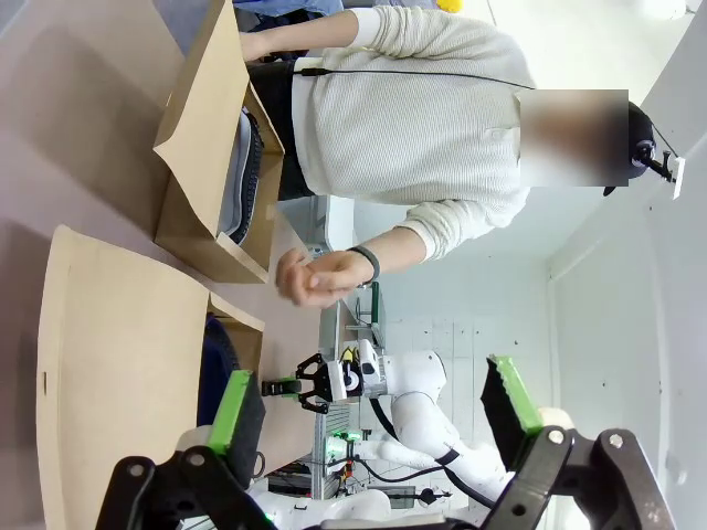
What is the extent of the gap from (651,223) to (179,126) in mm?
3299

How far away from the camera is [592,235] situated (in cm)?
346.7

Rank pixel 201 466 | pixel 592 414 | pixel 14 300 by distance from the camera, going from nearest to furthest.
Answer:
pixel 201 466 → pixel 14 300 → pixel 592 414

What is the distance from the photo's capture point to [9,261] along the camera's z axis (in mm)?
232

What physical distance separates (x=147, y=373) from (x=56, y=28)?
12.91 inches

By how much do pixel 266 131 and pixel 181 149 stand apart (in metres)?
0.341

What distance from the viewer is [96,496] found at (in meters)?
0.216

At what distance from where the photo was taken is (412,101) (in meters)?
0.775

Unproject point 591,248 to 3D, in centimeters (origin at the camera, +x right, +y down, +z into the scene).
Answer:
(235.2, -21.6, 347.4)

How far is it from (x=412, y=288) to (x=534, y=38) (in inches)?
112.39

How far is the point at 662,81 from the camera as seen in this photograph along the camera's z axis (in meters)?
2.124

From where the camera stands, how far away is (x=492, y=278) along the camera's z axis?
4.384m

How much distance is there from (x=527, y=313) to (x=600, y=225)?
1326mm

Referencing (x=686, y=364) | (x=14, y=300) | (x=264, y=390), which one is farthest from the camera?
(x=686, y=364)

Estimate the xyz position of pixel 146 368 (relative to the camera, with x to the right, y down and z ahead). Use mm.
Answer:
(-176, 83, 303)

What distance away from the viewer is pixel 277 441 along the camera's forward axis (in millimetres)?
846

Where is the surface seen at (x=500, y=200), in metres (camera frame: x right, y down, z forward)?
(0.334, -0.159, 0.856)

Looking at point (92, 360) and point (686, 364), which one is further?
point (686, 364)

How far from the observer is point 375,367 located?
80.4 cm

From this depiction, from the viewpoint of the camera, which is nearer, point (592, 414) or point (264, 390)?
point (264, 390)

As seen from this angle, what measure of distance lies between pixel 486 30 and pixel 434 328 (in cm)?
371.3

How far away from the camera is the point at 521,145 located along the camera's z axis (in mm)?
771

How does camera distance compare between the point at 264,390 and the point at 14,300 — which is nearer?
the point at 14,300
